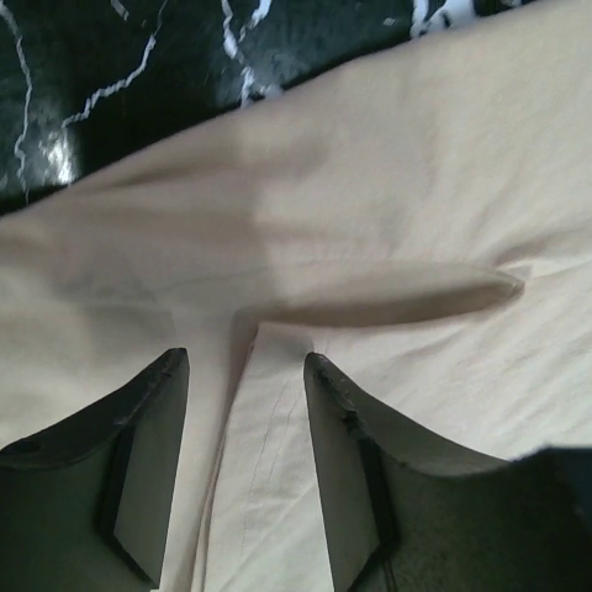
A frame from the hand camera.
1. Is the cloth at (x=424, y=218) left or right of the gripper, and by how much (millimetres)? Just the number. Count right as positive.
57
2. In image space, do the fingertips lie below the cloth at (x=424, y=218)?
yes
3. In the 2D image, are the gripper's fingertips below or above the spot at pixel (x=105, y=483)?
above
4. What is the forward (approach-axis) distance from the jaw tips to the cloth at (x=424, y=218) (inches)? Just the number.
1.5
